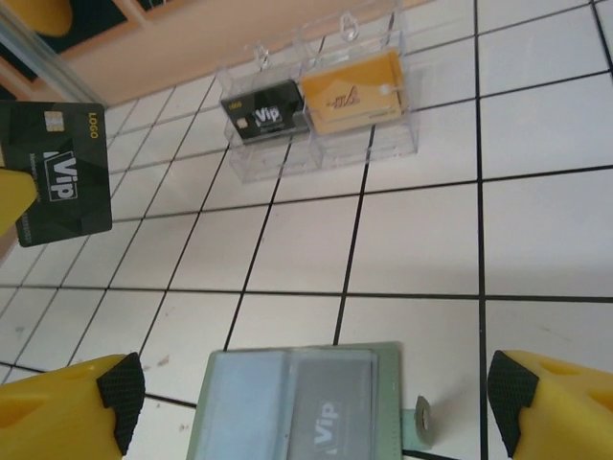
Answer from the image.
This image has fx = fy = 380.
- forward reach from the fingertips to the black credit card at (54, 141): 0.148 m
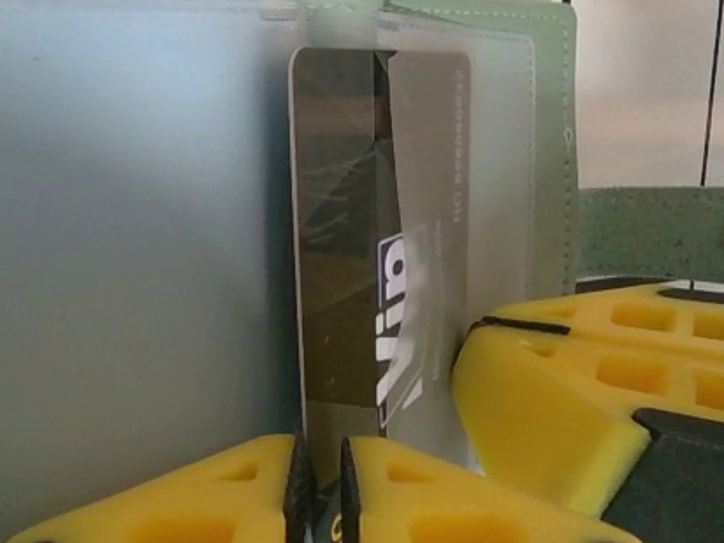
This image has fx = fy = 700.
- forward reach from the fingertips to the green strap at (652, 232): 0.067 m
